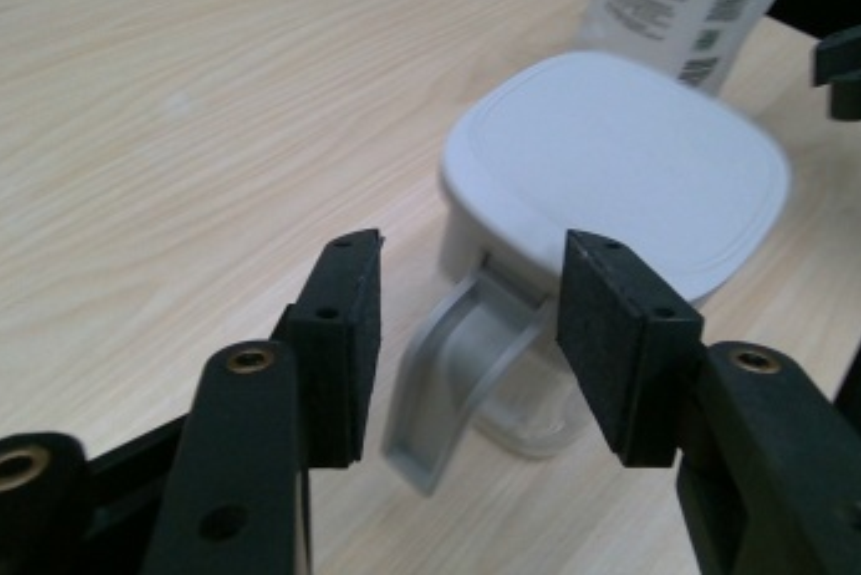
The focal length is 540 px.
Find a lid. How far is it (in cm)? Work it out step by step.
Position in the image: (593, 148)
Opposite edges: (470, 109), (756, 245)
Span in the image = √((756 − 470)² + (245 − 109)²) = 317 px
Physical span ≈ 7.6 cm
Distance from the camera = focal length × physical span ÷ span in the image = 540 × 7.6 ÷ 317 = 12.9 cm
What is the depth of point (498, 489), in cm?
19.6
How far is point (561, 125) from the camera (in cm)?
14.1
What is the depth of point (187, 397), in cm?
20.2
